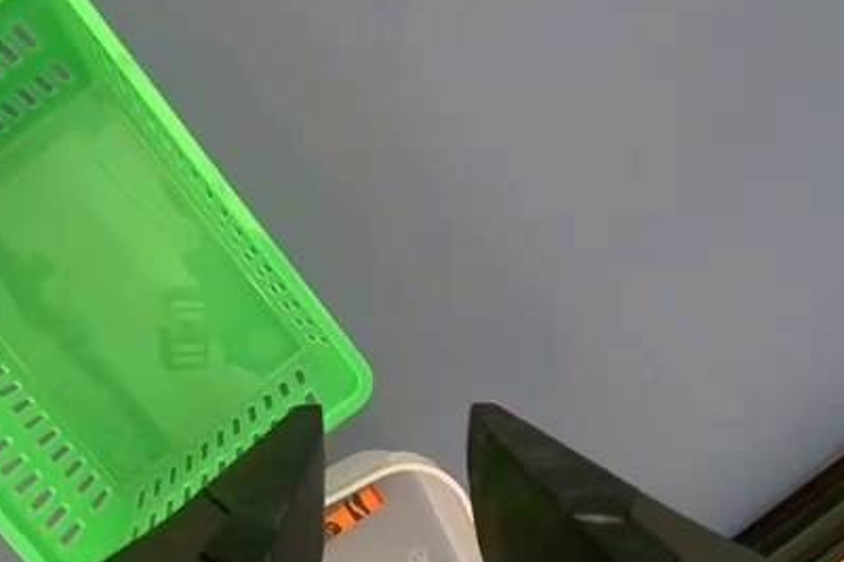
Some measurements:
<question>How far is the green tray at pixel <26, 306> in front of your fingers, counting only the gripper's forward direction?</question>
<answer>About 0.133 m.</answer>
<question>Does the green tray at pixel <26, 306> appear on the left or right relative to the tool tip?</question>
<answer>Left.</answer>
